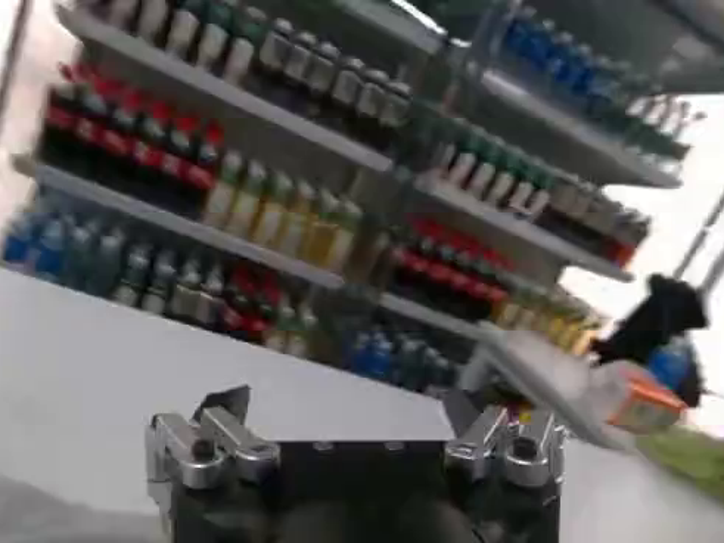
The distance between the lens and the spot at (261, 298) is 136 cm.
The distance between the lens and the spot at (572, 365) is 137 cm.
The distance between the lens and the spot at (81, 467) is 30 cm.
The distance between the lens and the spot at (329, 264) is 139 cm.
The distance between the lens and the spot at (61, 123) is 110 cm.
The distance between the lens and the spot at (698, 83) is 179 cm.
